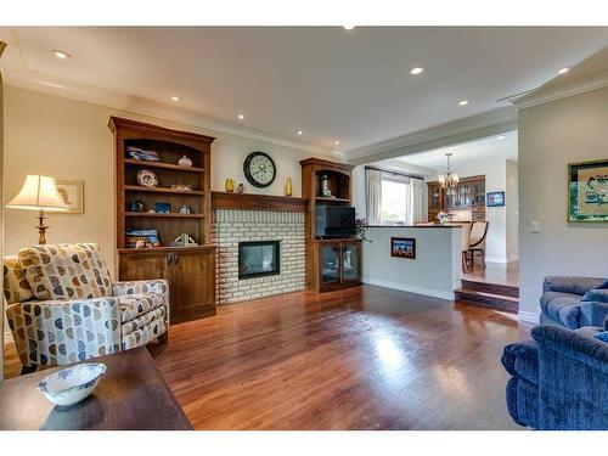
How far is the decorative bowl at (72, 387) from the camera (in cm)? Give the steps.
Opposite edges: (40, 391), (107, 367)
Real span ≈ 28.5 cm
Apparent span = sqrt((107 - 40)^2 + (391 - 367)^2) = 71 px
Focal length ≈ 280 px
Depth = focal length * real span / apparent span = 280 * 28.5 / 71 = 112.4 cm
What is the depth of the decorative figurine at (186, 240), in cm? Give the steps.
Opposite edges: (171, 243), (197, 243)
Real span ≈ 35.3 cm
Apparent span = 197 - 171 = 26 px
Depth = focal length * real span / apparent span = 280 * 35.3 / 26 = 380.2 cm
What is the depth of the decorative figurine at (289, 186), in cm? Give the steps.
Opposite edges: (288, 176), (288, 196)
Real span ≈ 34.7 cm
Apparent span = 196 - 176 = 20 px
Depth = focal length * real span / apparent span = 280 * 34.7 / 20 = 485.8 cm
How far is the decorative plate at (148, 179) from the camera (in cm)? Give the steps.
Opposite edges: (136, 179), (158, 179)
Real span ≈ 27.2 cm
Apparent span = 158 - 136 = 22 px
Depth = focal length * real span / apparent span = 280 * 27.2 / 22 = 346.2 cm
